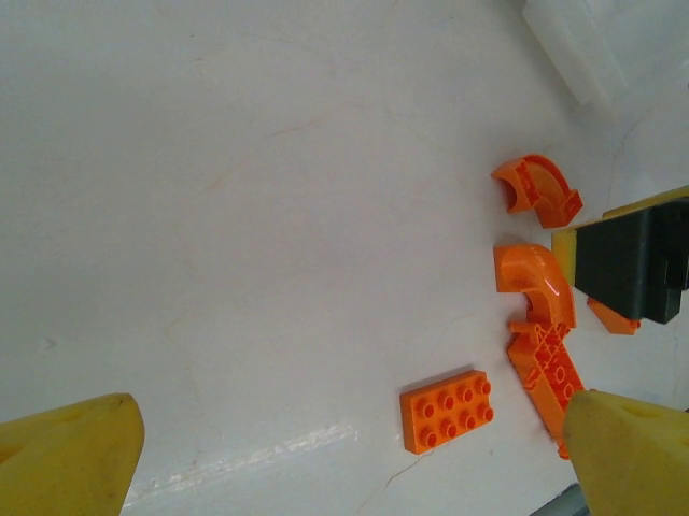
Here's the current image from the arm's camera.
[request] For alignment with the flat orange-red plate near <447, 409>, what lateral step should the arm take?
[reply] The lateral move that lines the hand up with the flat orange-red plate near <447, 409> is 5.5 centimetres to the right.
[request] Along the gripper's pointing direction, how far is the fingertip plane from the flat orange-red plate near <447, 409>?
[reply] Only counting the approach direction, the flat orange-red plate near <447, 409> is forward of the fingertip plane by 10.6 centimetres.
